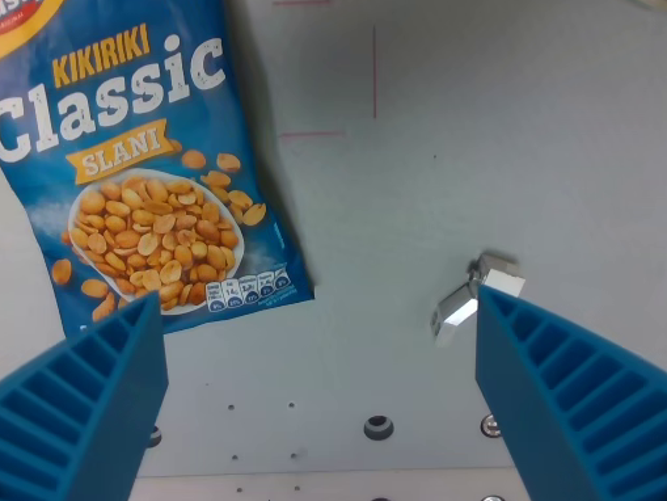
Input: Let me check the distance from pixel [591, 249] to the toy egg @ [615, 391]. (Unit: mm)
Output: no toy egg in this image
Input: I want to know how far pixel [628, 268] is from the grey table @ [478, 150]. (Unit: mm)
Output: 110 millimetres
